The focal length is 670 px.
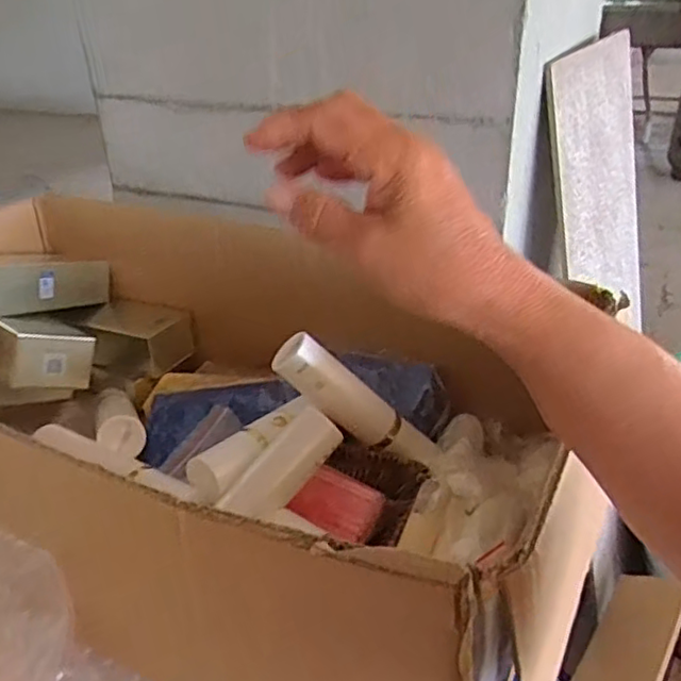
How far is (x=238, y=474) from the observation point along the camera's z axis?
519mm

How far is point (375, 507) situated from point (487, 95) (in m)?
0.466

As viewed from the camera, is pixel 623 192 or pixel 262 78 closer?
pixel 262 78

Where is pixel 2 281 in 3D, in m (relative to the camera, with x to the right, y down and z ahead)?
(-0.337, -0.059, 0.667)

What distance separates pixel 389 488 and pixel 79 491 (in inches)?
11.05

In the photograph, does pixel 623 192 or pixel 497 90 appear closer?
pixel 497 90

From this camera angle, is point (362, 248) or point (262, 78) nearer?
point (362, 248)

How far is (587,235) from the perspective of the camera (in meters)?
0.989

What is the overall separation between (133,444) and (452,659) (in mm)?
373

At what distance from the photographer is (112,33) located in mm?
879

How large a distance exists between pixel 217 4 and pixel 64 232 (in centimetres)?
33.0

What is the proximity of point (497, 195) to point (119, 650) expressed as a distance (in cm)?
59.6

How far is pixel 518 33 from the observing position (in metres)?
0.688

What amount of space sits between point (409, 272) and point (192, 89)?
0.697 metres

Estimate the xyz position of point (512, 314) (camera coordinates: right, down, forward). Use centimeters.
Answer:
(7.2, -1.1, 27.9)

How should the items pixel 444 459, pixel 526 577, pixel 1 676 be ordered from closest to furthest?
1. pixel 526 577
2. pixel 1 676
3. pixel 444 459

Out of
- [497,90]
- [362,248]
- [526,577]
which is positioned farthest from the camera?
[497,90]

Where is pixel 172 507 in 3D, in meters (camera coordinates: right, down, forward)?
(-0.087, 0.087, 0.348)

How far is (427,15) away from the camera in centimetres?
73.2

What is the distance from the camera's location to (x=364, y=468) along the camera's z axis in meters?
0.596

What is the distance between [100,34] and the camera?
0.889m

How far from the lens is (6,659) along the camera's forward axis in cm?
43.1

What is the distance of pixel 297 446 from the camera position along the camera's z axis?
0.519 meters
